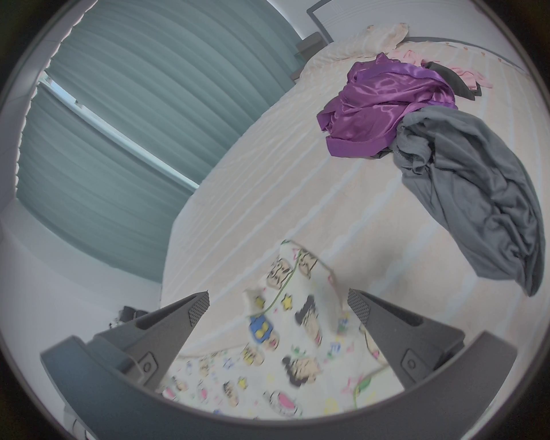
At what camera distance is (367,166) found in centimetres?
21.8

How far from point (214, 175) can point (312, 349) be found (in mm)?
923

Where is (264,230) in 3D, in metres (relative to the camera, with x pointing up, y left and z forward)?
(-0.021, 0.022, 0.313)

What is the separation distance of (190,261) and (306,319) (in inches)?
19.24

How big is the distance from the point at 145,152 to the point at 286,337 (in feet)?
5.004

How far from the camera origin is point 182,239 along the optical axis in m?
0.694

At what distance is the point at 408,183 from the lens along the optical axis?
153 millimetres

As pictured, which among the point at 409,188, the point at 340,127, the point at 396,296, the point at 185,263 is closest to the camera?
the point at 396,296

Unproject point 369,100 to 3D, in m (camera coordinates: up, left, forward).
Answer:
(0.183, -0.146, 0.164)

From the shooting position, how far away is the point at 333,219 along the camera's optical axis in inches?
8.72

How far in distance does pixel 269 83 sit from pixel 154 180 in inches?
54.03

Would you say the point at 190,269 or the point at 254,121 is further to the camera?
the point at 254,121

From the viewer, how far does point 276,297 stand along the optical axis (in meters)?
0.212

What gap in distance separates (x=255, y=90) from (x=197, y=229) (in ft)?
4.126

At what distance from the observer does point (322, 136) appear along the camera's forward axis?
33.9 cm

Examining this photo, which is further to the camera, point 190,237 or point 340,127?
point 190,237

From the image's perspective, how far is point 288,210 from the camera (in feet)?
0.962

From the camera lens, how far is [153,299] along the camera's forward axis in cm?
156.8

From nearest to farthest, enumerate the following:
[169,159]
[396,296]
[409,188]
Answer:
[396,296], [409,188], [169,159]

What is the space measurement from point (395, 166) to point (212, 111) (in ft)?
4.464

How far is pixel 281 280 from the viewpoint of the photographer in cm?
22.4

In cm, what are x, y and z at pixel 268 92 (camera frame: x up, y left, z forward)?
(114.8, 5.6, 108.0)
